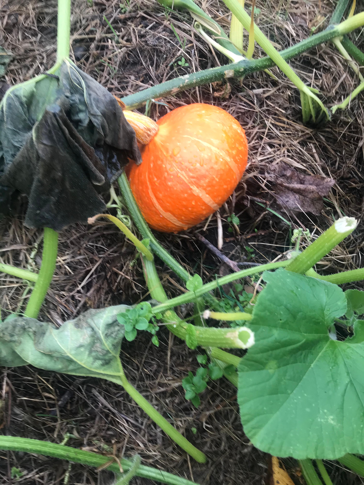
Question: From the viewpoint of this shot, is the pumpkin stem at (140,124) under 21 cm away?
Answer: nope

Question: By what amount is the spot at (362,0) deeper than the small green clover plant at (201,379)? (Unit: centimeters)
Answer: 12.7 cm.

Question: Which lies at the greater depth: the spot at (187,120) or the spot at (153,27)?
Answer: The more distant is the spot at (153,27).

Question: How far off is the orange pumpkin from whoever took this picture? (Unit: centimeters)
Answer: It's 47.4 cm away.

Question: What's the camera depth reading for the spot at (27,247)? (Unit: centimeters)
Answer: Maybe 51.3 cm.

